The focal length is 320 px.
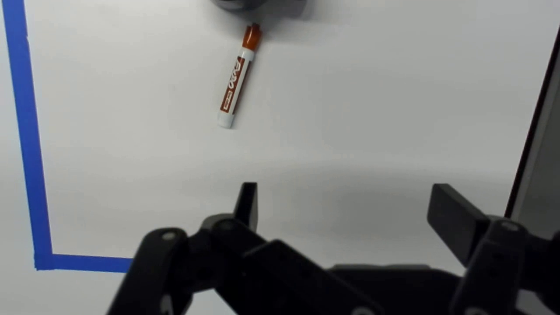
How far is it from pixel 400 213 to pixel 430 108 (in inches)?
5.53

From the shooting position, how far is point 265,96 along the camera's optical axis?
377 millimetres

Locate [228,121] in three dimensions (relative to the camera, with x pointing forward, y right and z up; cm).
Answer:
(37.9, -6.3, 4.4)

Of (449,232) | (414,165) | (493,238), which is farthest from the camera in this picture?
(414,165)

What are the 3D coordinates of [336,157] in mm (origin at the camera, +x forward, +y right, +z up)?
(401, 68, 2)

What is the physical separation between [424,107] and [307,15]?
0.574ft

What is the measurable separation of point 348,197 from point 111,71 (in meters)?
0.322

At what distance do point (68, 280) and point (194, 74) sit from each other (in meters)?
0.337

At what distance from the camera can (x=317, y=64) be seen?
1.208 ft

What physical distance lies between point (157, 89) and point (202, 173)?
112 mm

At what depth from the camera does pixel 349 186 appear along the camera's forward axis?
413mm

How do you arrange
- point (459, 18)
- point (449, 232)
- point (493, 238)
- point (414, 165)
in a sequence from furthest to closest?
point (414, 165), point (459, 18), point (449, 232), point (493, 238)

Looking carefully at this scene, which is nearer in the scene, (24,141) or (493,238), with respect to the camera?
(493,238)

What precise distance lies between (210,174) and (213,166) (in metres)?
0.012

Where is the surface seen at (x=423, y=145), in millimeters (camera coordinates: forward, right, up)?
(399, 175, 17)

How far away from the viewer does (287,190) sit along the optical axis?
41.3 centimetres

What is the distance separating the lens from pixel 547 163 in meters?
0.405

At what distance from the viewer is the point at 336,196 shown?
416 millimetres

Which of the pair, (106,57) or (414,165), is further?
(414,165)

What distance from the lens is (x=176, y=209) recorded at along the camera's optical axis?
16.43 inches

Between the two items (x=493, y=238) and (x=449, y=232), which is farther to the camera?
(x=449, y=232)

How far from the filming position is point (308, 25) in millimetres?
356

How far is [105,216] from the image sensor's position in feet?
1.372
